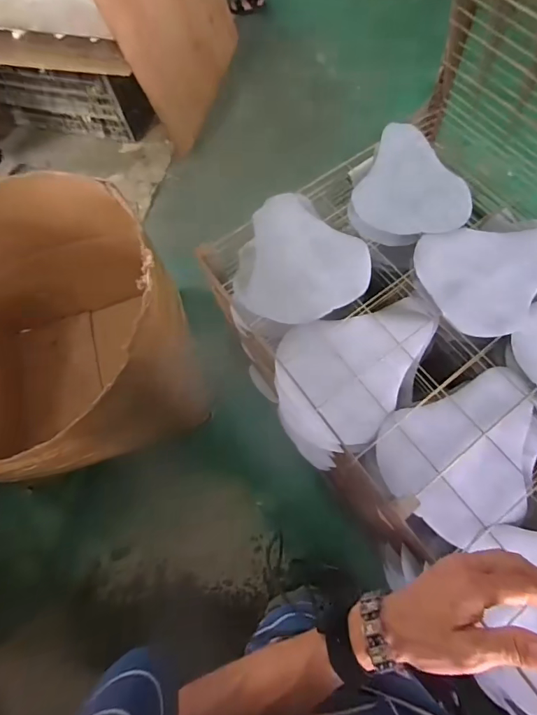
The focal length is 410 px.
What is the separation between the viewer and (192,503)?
157.2 cm

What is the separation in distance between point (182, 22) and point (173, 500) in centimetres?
237.3

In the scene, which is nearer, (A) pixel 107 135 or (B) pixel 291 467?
(B) pixel 291 467

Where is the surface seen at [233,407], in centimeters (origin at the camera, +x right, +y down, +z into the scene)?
(-12.7, 18.7, 161.4)

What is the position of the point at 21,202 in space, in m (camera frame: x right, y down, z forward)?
(-0.931, -0.594, 1.567)

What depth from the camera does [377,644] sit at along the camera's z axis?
35.2 centimetres

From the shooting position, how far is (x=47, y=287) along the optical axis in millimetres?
1806

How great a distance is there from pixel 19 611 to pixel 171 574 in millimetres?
451

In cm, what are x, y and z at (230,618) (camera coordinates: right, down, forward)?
(-11.7, 83.9, 142.0)

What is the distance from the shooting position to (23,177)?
4.921ft

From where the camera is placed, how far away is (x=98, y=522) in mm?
1504

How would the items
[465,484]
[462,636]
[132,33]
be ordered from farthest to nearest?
[132,33]
[465,484]
[462,636]

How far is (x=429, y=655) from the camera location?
0.333 metres

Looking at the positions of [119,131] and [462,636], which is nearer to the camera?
[462,636]

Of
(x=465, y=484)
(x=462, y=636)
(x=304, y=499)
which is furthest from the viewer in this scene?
(x=304, y=499)

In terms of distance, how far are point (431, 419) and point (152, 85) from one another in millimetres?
2170

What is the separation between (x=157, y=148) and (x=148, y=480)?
1691 millimetres

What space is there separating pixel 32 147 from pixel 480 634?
2.912 m

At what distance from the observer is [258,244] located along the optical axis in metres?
0.795

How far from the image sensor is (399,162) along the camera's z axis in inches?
31.98

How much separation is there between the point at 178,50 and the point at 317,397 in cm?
231.9

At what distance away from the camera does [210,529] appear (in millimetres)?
1544

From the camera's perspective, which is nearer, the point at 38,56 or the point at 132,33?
the point at 132,33
